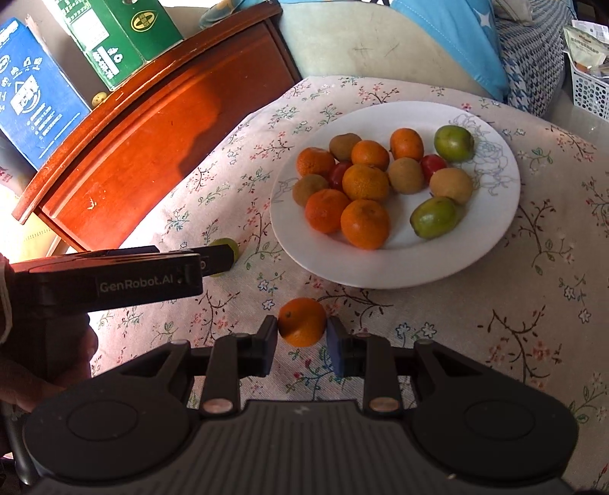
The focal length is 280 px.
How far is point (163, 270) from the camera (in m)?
0.113
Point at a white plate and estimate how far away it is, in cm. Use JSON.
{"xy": [409, 260], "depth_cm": 16.2}
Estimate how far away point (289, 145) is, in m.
0.307
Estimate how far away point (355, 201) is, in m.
0.175
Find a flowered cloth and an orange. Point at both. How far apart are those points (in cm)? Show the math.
Flowered cloth: pixel (527, 310), depth ~ 12.2 cm
Orange: pixel (301, 322), depth ~ 13.5 cm
Difference across the image ~ 13.0 cm
Depth difference = 13.5 - 12.2 = 1.3 cm
Total distance = sqrt(difference across the image**2 + depth difference**2) = sqrt(13.0**2 + 1.3**2) = 13.1 cm
